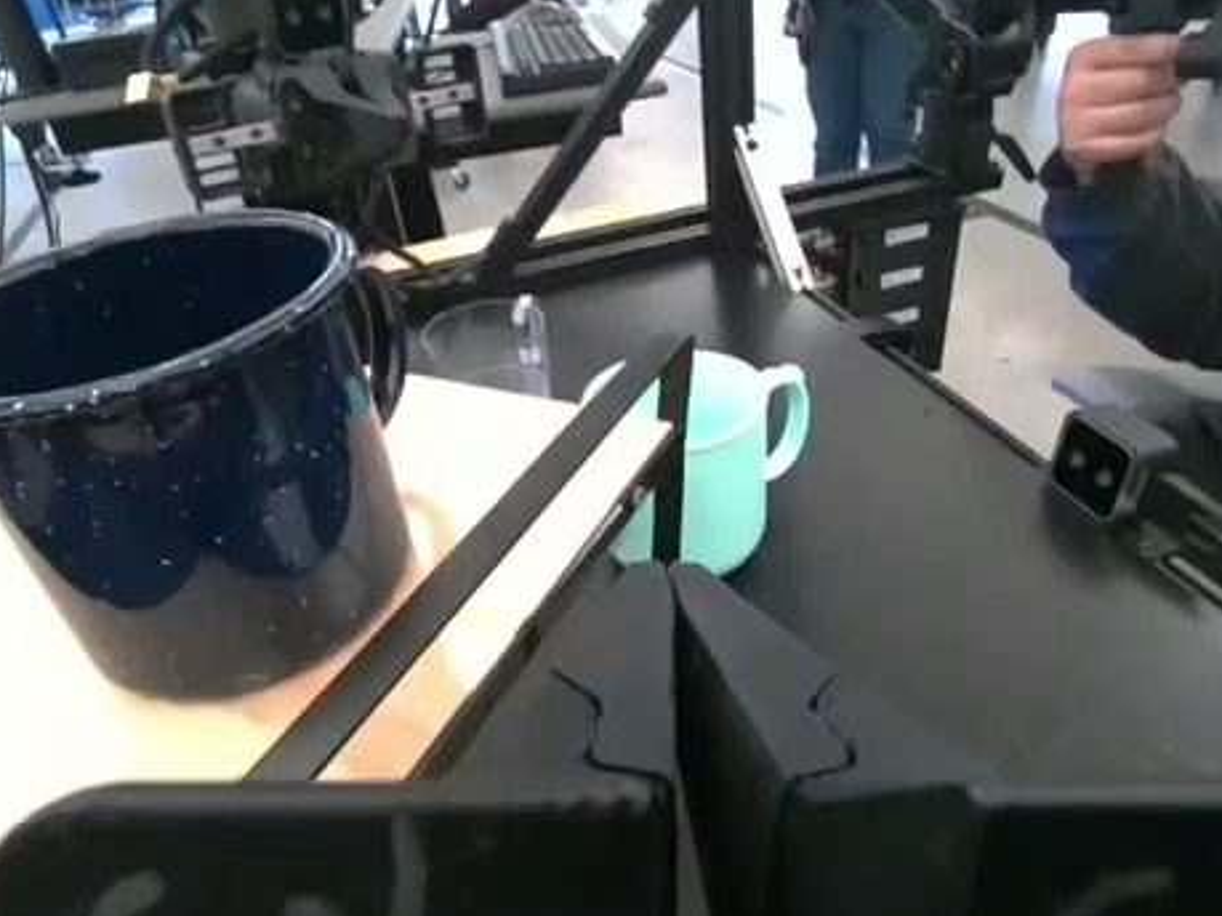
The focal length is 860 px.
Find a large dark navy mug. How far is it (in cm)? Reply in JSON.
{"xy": [153, 374], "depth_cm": 15.7}
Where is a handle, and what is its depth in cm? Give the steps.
Pixel: (379, 328)
Edges: (365, 267), (399, 402)
Apparent size = √((399 − 365)² + (402 − 267)²) = 139 px
True size ≈ 4.3 cm
Distance = focal length × true size ÷ apparent size = 860 × 4.3 ÷ 139 = 26.6 cm
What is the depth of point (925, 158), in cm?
90.3
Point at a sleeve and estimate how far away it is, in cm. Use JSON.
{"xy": [1188, 251], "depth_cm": 74.0}
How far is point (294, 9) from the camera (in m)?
0.486
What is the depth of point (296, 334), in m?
0.176
